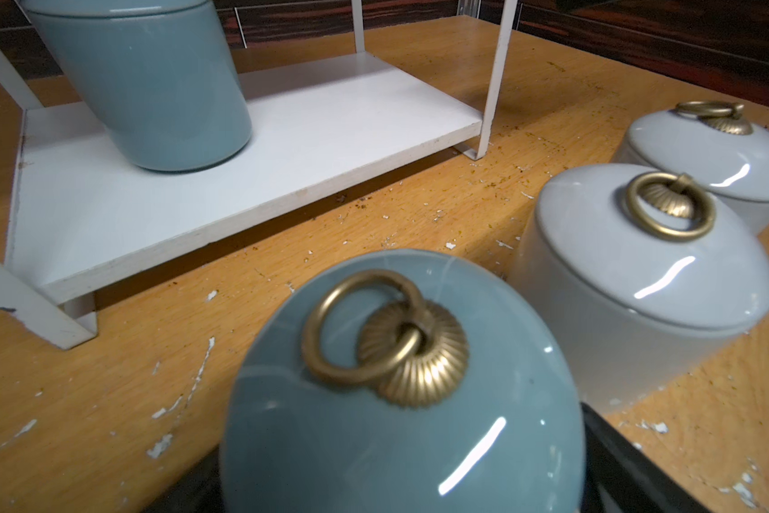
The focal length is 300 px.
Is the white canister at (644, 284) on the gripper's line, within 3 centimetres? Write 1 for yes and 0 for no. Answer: 0
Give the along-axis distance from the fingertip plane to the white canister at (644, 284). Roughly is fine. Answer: 1 centimetre
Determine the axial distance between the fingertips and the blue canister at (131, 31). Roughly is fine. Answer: 9 centimetres
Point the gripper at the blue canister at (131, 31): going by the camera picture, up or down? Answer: up
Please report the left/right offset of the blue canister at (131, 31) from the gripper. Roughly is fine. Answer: 12 centimetres to the left
